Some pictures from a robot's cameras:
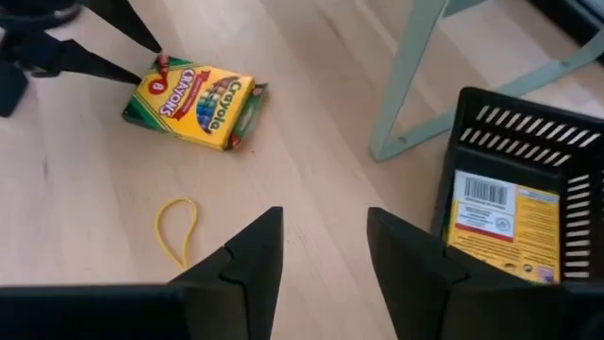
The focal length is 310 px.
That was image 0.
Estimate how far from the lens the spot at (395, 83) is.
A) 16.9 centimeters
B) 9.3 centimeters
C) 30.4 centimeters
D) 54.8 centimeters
A

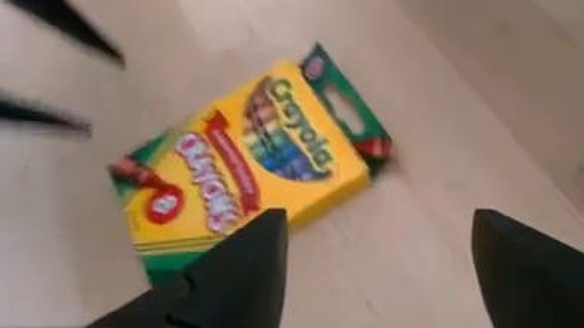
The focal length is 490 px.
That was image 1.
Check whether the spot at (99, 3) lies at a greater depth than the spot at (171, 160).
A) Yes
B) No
A

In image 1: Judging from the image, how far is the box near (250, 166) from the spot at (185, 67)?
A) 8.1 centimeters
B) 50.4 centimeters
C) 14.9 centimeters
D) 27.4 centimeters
A

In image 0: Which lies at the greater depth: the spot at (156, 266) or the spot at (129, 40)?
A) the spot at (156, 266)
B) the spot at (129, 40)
B

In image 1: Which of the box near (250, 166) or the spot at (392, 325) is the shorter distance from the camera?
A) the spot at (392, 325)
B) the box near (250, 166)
A

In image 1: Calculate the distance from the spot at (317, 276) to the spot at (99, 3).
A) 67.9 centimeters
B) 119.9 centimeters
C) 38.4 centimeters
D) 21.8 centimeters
D

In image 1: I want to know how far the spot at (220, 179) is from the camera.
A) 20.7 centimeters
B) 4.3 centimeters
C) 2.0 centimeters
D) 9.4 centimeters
A

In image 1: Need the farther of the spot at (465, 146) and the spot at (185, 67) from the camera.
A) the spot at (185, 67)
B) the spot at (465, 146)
A

